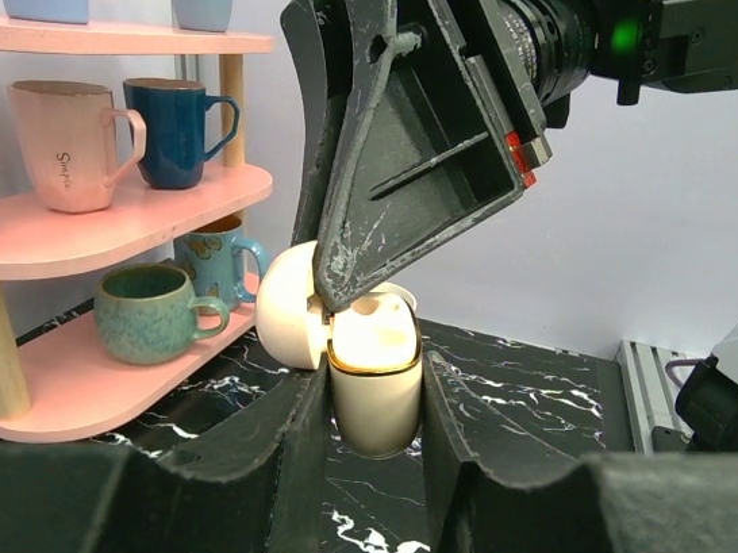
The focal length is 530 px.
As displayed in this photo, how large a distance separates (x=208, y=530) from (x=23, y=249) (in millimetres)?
475

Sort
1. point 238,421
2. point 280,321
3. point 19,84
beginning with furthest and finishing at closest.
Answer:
point 19,84 → point 280,321 → point 238,421

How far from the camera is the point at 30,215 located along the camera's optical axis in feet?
1.635

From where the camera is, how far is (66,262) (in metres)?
0.427

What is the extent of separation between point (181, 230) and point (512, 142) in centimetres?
42.4

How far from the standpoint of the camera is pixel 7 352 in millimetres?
462

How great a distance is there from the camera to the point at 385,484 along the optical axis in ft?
1.615

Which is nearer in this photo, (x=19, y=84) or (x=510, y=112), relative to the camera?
(x=510, y=112)

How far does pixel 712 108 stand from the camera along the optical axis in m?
0.649

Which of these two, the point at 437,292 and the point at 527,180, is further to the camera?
the point at 437,292

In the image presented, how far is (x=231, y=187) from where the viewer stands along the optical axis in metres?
0.651

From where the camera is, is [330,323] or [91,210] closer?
[330,323]

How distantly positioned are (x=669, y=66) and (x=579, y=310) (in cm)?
59.8

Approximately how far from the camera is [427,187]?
0.571 ft

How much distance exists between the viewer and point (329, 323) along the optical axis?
0.451 ft

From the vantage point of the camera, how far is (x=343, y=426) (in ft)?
0.406

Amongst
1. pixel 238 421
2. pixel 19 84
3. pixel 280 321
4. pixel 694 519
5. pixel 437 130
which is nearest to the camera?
pixel 694 519

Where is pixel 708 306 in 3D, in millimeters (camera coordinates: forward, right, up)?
(739, 488, -43)

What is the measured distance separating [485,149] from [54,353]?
574 mm

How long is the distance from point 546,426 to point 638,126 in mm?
404

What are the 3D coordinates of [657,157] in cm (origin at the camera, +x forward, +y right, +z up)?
(68.6, 38.0, 15.6)

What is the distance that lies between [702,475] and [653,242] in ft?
2.600

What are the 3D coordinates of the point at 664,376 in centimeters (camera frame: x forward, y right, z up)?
(70.6, 40.6, -13.7)
